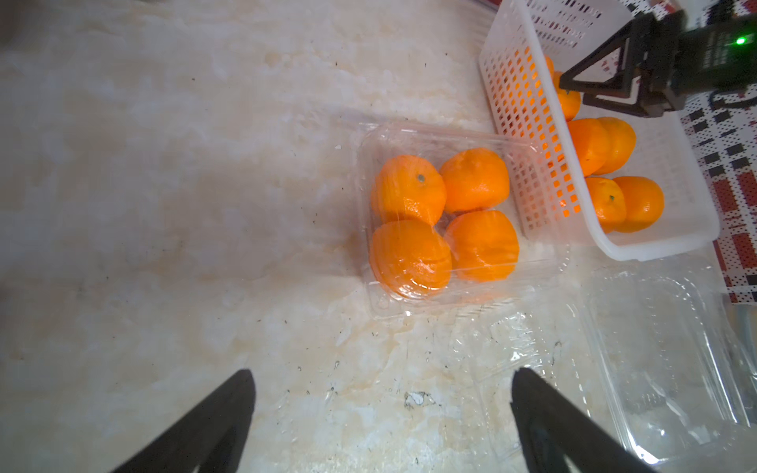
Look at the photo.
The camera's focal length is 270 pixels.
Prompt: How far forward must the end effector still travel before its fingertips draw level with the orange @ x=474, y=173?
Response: approximately 7.6 in

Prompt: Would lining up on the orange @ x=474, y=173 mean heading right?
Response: yep

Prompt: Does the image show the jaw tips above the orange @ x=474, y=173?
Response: nope

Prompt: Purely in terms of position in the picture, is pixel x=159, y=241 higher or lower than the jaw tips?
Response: higher

